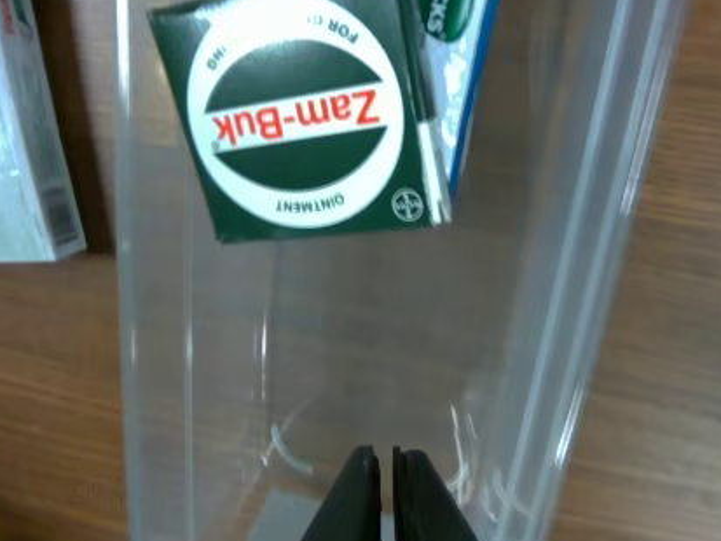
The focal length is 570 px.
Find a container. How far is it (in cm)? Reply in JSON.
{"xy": [407, 339], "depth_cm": 26.0}
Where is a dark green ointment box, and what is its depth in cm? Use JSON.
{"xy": [290, 51], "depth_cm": 13.5}
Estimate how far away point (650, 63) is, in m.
0.22
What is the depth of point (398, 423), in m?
0.27
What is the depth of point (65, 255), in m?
0.25
